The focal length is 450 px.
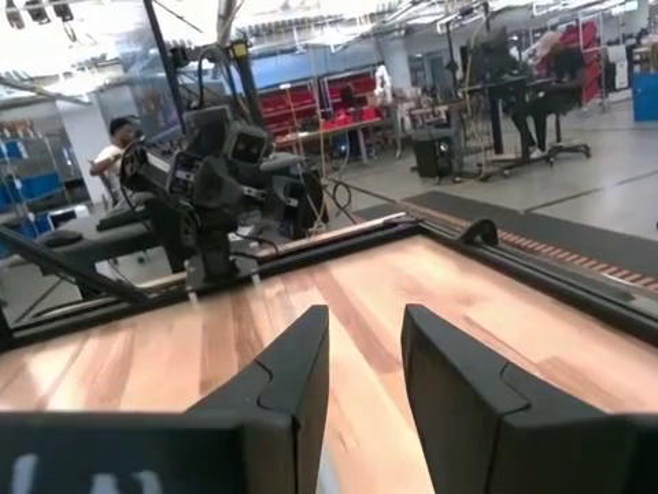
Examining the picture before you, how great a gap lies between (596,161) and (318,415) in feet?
18.379

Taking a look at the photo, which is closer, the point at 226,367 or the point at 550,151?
the point at 226,367

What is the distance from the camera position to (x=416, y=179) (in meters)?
5.491

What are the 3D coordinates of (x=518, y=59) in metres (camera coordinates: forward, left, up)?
(4.814, -2.059, 2.029)

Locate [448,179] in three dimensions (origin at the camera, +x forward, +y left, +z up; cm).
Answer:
(530.3, -142.9, 80.7)

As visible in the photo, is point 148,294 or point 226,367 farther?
point 148,294

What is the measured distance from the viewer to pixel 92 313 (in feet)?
2.314

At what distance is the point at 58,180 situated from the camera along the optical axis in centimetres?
428.9

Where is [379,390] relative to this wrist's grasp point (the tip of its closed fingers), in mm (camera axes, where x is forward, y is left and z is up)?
(296, -37, -112)

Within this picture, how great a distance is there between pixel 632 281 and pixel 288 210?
8.215ft

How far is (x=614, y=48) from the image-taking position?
5170mm

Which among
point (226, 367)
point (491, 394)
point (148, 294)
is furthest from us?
point (148, 294)

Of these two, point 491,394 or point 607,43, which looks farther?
point 607,43

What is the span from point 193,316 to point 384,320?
293 millimetres

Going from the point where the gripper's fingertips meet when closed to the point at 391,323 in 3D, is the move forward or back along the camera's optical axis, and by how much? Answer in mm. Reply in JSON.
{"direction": "forward", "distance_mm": 410}

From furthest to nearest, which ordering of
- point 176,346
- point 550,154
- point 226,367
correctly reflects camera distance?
point 550,154 > point 176,346 > point 226,367

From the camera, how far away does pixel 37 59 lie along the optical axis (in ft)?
13.848

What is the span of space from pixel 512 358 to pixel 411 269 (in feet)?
0.864

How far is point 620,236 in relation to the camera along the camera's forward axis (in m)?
3.006

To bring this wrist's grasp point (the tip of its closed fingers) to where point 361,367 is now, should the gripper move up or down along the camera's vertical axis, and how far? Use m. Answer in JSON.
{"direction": "down", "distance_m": 0.102}

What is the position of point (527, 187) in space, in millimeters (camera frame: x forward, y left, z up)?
(4386, -1953, 587)

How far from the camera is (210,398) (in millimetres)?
63

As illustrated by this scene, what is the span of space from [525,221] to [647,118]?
10.373ft

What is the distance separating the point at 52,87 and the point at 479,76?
448.1 centimetres

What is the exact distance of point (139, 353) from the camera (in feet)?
1.878

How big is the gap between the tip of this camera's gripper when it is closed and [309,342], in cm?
3.0

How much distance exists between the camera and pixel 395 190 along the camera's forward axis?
518.2cm
